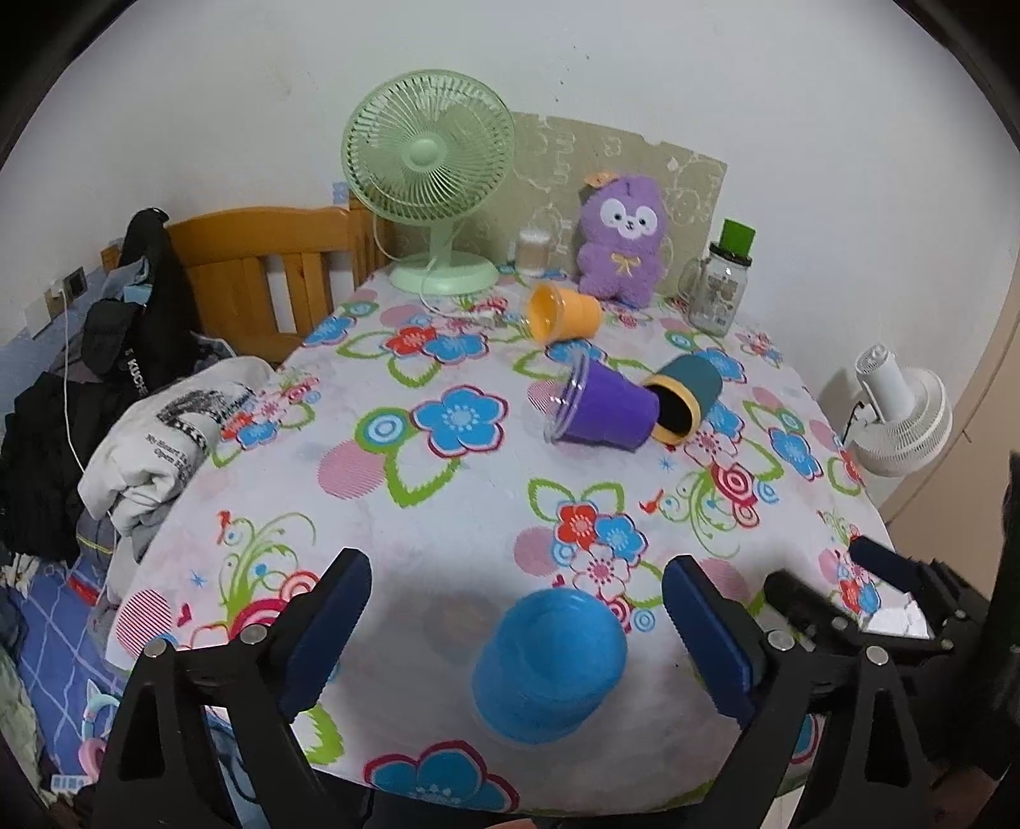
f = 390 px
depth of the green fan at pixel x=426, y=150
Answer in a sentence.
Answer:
The depth of the green fan at pixel x=426, y=150 is 34.9 cm.
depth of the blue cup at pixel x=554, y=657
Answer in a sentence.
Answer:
The depth of the blue cup at pixel x=554, y=657 is 13.1 cm.
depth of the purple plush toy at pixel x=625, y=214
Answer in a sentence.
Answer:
The depth of the purple plush toy at pixel x=625, y=214 is 50.7 cm.
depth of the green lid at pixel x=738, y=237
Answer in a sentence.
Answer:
The depth of the green lid at pixel x=738, y=237 is 44.7 cm.
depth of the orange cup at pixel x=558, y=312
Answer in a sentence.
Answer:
The depth of the orange cup at pixel x=558, y=312 is 40.7 cm.
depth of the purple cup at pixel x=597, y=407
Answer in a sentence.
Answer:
The depth of the purple cup at pixel x=597, y=407 is 29.4 cm.
